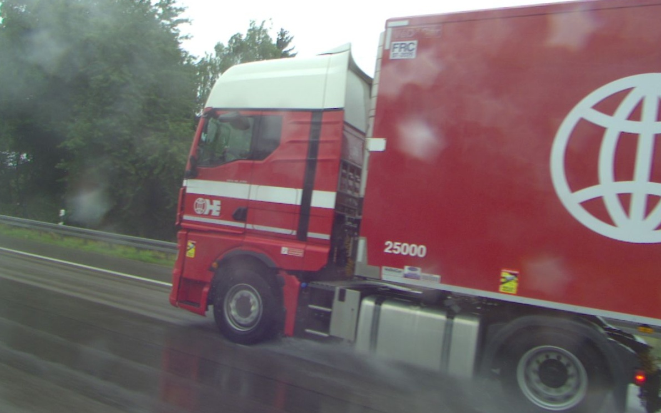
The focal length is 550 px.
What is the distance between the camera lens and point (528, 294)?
5.63 m

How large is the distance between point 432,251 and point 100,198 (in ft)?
89.4

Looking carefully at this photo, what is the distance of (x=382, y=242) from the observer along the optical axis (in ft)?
20.8

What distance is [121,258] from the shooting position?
1752 centimetres

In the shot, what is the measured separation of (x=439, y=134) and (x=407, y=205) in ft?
4.84

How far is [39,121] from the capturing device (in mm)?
28845

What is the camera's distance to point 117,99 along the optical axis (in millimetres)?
26405

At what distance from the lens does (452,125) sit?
19.9ft

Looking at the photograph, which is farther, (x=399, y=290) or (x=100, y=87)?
(x=100, y=87)

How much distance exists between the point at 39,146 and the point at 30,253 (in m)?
23.1

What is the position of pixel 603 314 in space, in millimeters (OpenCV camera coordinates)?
(2474, 956, 5309)

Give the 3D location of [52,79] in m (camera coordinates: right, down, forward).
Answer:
(-15.41, -6.83, 29.16)

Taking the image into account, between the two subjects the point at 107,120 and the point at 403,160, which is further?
the point at 107,120

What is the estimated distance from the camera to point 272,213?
705 cm

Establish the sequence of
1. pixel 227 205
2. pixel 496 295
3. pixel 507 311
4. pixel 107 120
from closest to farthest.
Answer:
1. pixel 496 295
2. pixel 227 205
3. pixel 507 311
4. pixel 107 120

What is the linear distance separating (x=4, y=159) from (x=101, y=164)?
9297mm

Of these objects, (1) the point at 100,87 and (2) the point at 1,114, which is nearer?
(1) the point at 100,87

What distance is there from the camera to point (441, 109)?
628 centimetres

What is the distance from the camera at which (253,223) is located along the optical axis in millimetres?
7105

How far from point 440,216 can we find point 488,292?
907 millimetres

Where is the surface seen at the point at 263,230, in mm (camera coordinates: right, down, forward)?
(-865, 305, 7030)

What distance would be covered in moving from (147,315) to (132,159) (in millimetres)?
19966

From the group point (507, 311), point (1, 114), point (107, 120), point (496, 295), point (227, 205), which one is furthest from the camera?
point (1, 114)
